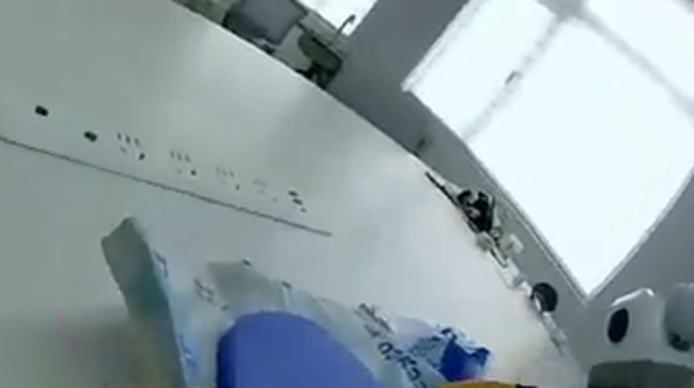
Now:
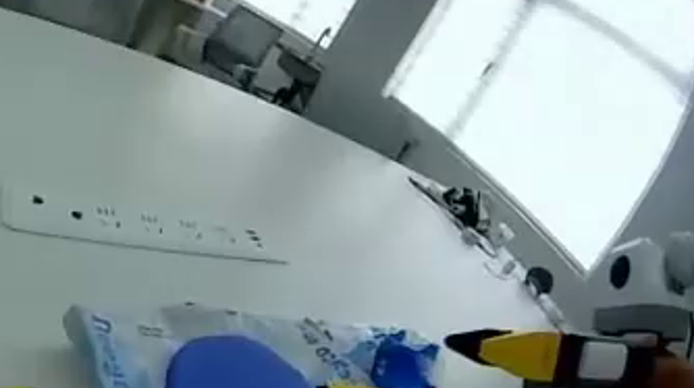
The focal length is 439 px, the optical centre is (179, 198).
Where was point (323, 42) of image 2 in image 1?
[345, 29]
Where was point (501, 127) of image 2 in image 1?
[518, 138]
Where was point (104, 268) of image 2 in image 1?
[125, 207]
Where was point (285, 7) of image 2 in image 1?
out of view
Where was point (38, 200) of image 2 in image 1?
[42, 110]
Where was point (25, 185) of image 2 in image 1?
[30, 95]
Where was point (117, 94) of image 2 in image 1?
[145, 27]
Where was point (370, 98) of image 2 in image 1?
[389, 90]
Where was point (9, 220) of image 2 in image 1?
[1, 129]
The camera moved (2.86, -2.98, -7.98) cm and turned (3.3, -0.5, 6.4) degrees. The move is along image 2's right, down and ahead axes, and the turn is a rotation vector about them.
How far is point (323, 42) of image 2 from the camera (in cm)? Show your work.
Match in image 1: (345, 29)
Lens distortion: too large to triangulate
Depth by eye ≈ 304.6 cm
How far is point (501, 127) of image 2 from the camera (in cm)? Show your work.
Match in image 1: (518, 138)
Lens distortion: too large to triangulate
Depth by eye ≈ 193.2 cm
